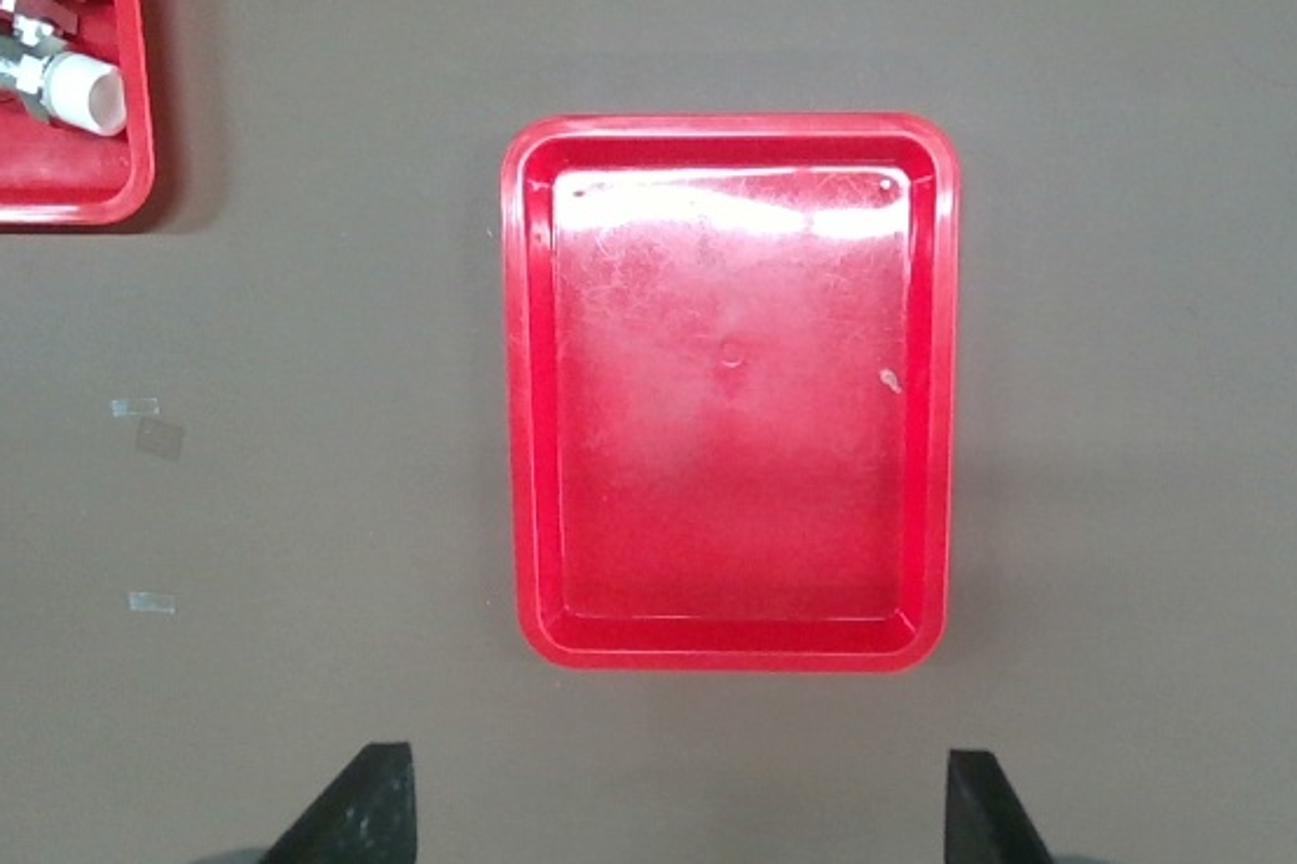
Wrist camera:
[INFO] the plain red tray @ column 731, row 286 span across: 0.26 metres
